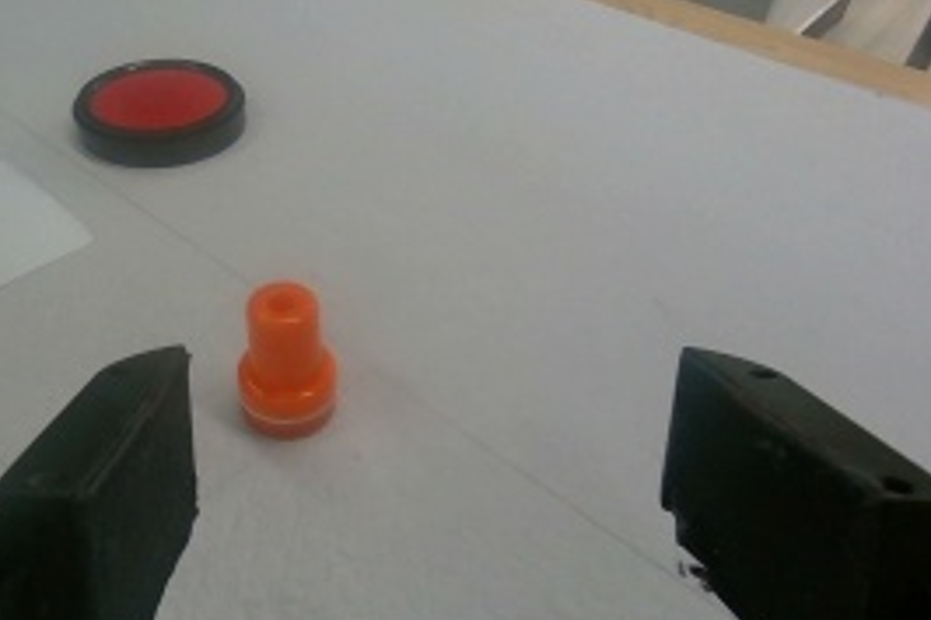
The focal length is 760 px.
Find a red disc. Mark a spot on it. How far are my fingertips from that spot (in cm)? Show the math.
Where the fingertips would meet: at (422, 400), depth ≈ 11.2 cm
Red disc: at (155, 99), depth ≈ 31.0 cm
Forward = object depth - fingertip depth = 31.0 - 11.2 = 19.8 cm
Right of the fingertips ≈ -9.3 cm
Down from the fingertips ≈ -11.1 cm
Total distance = √(forward² + right² + down²) = √(19.8² + (-9.3)² + (-11.1)²) = 24.5 cm
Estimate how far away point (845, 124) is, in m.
0.331
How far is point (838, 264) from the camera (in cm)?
26.1
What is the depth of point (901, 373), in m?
0.225
